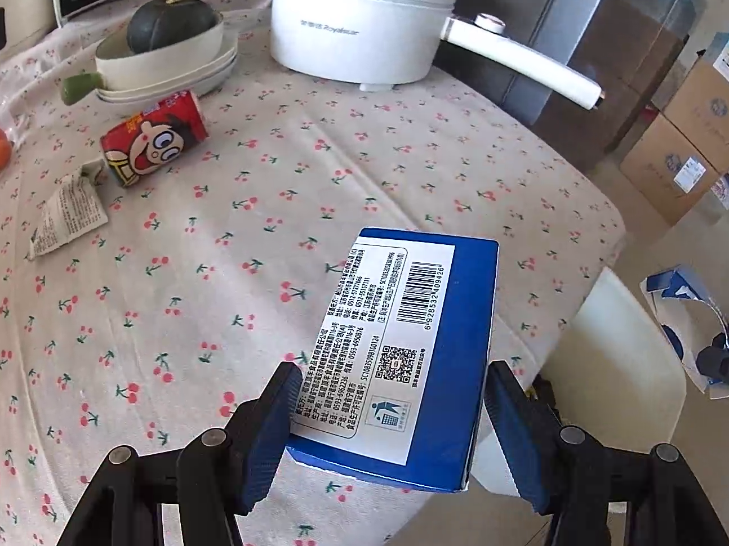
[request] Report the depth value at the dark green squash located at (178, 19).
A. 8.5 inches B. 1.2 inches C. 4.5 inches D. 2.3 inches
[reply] A
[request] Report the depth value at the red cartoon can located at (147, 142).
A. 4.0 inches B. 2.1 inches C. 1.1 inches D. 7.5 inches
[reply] D
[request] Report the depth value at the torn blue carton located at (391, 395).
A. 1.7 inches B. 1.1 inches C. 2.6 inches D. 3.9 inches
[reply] D
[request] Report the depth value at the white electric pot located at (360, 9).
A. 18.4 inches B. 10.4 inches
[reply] B
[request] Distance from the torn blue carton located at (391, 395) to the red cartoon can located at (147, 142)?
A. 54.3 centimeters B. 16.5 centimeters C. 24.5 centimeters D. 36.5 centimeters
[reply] C
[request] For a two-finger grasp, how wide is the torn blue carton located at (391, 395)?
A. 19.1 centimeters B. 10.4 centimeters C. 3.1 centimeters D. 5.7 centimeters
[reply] D
